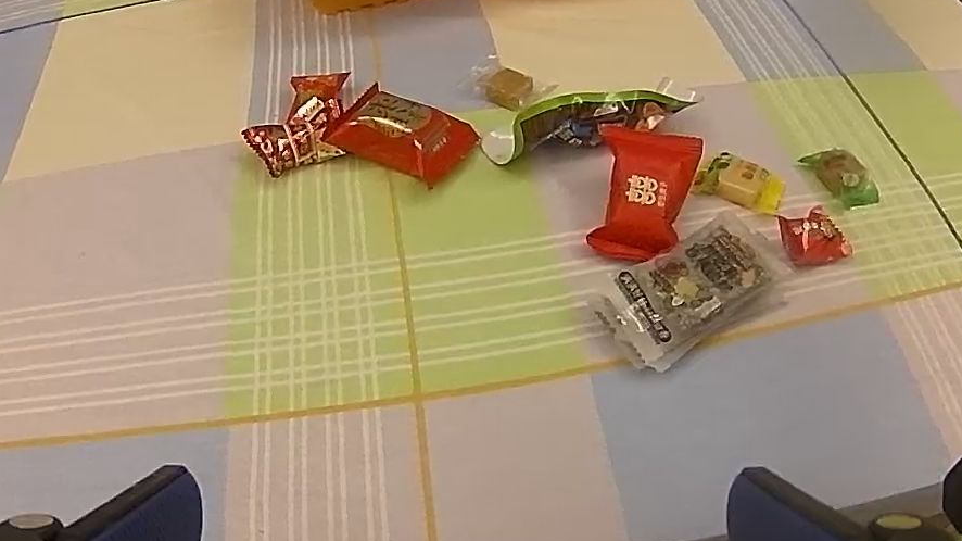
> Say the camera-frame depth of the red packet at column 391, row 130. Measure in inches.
roughly 15.5 in
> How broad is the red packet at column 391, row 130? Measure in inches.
roughly 1.4 in
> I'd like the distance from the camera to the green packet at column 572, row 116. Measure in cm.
roughly 39.7 cm
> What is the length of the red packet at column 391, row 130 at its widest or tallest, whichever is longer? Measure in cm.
roughly 6.3 cm
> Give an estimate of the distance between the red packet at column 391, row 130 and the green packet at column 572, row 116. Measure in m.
roughly 0.090 m
